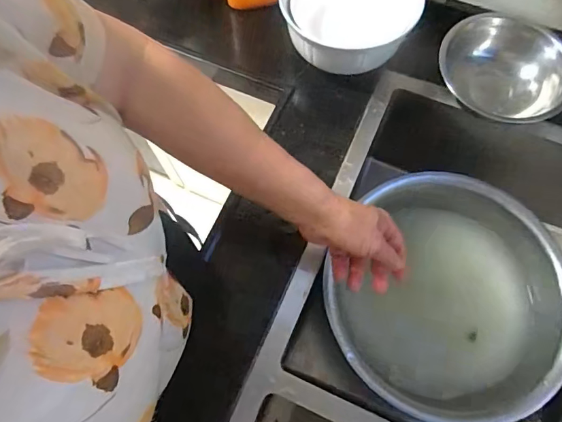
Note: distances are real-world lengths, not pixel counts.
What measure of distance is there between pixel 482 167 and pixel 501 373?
0.307m

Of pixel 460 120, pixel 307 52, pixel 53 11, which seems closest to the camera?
pixel 53 11

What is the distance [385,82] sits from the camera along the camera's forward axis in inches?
23.24

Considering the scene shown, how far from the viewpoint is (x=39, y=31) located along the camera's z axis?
0.853ft

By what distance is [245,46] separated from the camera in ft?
2.322

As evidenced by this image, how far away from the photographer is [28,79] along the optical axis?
10.03 inches

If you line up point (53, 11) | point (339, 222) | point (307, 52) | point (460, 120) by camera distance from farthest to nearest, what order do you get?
point (460, 120)
point (307, 52)
point (339, 222)
point (53, 11)

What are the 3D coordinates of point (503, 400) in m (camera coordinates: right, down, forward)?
(0.283, 0.241, 0.559)

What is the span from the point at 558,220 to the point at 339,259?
1.483ft

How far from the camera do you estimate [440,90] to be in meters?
0.590

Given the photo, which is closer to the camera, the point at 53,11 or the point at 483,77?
the point at 53,11

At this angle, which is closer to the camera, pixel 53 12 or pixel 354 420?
pixel 53 12

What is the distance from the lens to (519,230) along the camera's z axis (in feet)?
2.060

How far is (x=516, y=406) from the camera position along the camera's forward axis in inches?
21.52

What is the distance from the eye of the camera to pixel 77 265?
265 millimetres

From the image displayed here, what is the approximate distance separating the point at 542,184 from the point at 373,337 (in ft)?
1.140

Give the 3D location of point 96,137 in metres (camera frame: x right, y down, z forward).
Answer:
(-0.123, -0.049, 0.287)

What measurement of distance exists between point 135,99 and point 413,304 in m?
0.518

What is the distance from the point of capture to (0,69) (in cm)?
23.7

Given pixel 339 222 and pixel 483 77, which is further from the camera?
pixel 483 77

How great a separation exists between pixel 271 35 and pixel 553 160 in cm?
45.3

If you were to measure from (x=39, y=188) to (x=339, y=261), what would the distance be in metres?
0.323

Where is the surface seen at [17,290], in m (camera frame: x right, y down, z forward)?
(-0.144, 0.044, 0.238)
